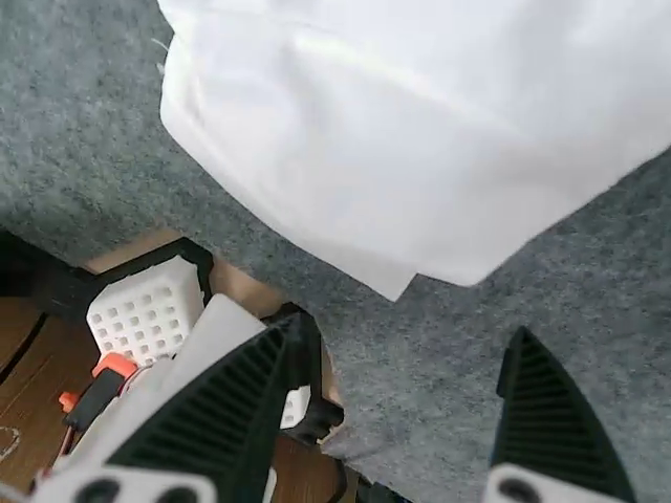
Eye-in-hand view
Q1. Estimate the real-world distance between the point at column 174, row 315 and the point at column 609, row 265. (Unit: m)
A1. 0.170 meters

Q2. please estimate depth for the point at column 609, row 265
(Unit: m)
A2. 0.166 meters

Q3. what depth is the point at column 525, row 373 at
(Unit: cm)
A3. 10.2 centimeters

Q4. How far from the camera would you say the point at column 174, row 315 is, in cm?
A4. 20.0 centimeters

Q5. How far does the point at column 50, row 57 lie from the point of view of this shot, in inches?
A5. 6.4 inches

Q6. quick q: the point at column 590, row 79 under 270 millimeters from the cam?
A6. yes

